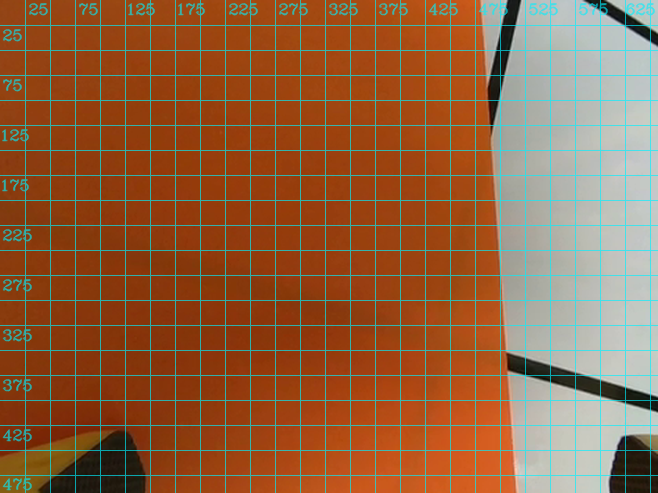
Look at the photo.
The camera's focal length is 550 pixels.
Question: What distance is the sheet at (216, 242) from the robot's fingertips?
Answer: 49 millimeters

